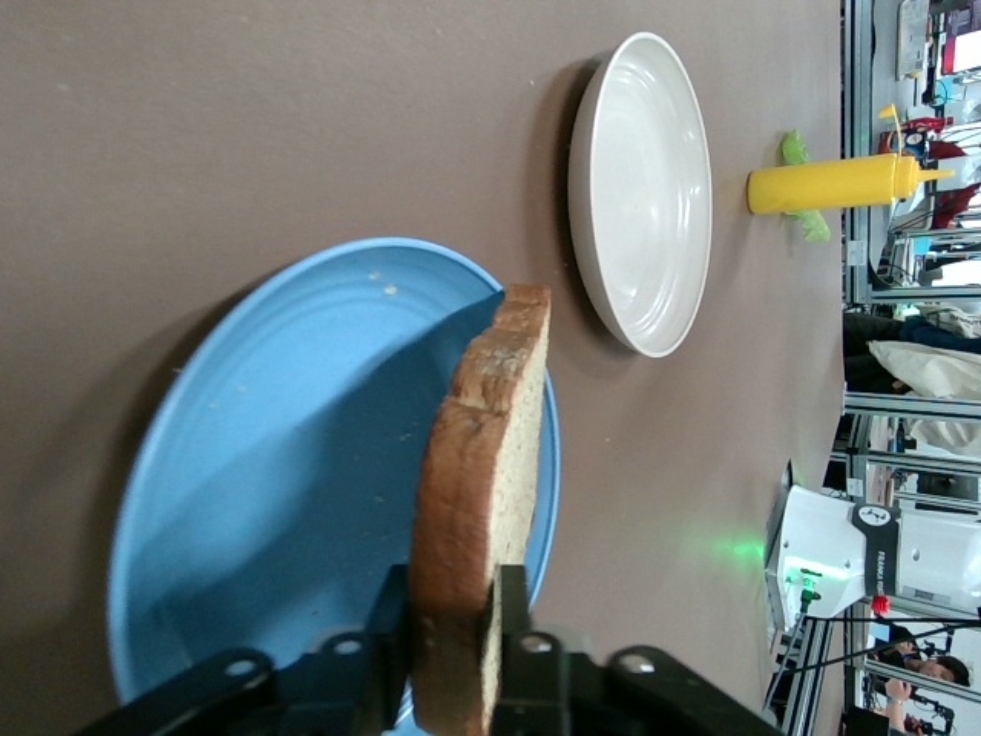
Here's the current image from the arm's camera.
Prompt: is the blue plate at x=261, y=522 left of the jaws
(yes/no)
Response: yes

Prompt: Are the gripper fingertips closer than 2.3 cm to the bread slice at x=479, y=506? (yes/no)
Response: no

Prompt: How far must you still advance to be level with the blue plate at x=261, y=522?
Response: Approximately 2.1 cm.

